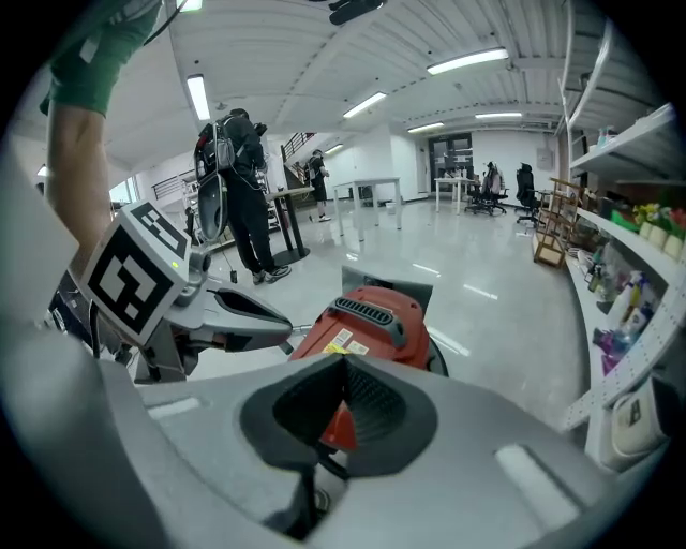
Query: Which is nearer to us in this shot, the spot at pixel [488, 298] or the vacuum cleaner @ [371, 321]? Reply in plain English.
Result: The spot at pixel [488, 298] and the vacuum cleaner @ [371, 321] differ in depth, and the closer of them is the vacuum cleaner @ [371, 321].
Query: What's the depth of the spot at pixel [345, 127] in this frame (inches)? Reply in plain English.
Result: From where the picture was taken, the spot at pixel [345, 127] is about 150.5 inches away.
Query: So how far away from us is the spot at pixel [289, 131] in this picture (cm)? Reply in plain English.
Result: The spot at pixel [289, 131] is at a depth of 332.4 centimetres.
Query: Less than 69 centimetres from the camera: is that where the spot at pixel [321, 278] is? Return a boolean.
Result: false
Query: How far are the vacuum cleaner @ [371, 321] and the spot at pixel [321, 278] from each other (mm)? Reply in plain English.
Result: The straight-line distance between the vacuum cleaner @ [371, 321] and the spot at pixel [321, 278] is 1145 millimetres.
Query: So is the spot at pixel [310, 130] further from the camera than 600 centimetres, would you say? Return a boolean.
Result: false
